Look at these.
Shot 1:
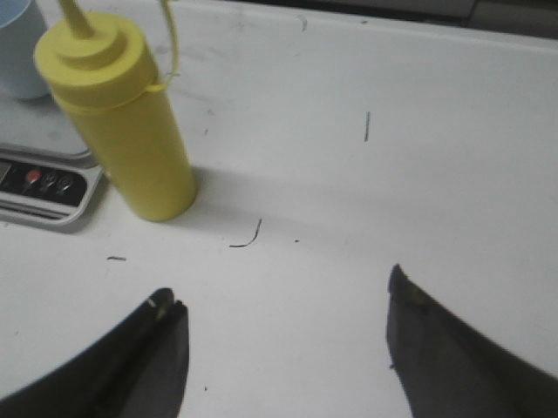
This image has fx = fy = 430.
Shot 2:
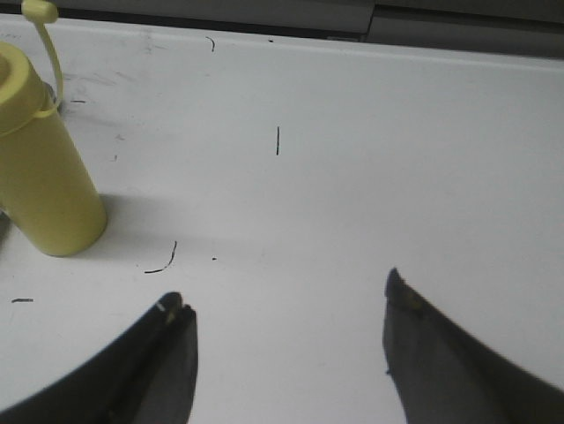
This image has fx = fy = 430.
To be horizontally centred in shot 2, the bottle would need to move right.
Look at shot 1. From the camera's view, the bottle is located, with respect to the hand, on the left.
